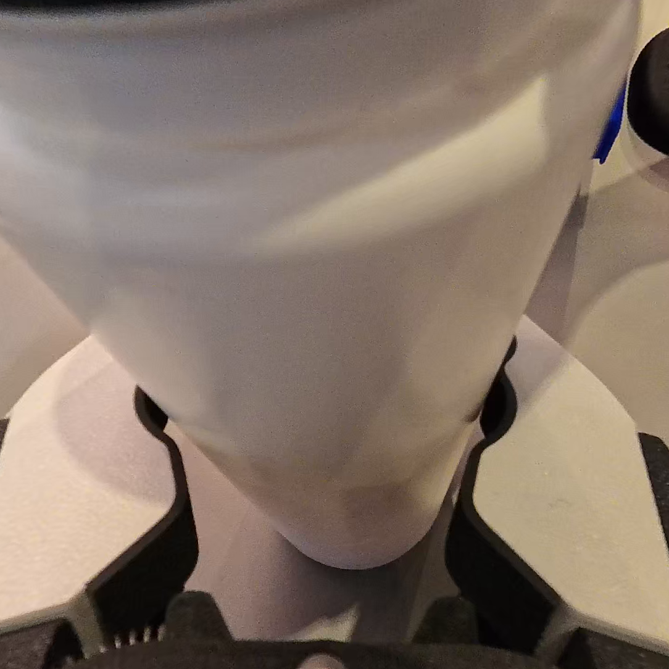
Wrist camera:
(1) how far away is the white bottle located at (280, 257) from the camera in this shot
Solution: approximately 4.4 centimeters
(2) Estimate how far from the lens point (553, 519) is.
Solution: approximately 7.2 centimeters
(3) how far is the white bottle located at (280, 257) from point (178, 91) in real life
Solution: approximately 1.5 centimeters
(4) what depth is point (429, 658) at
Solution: approximately 5.2 centimeters
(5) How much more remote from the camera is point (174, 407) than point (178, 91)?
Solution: approximately 4.1 centimeters
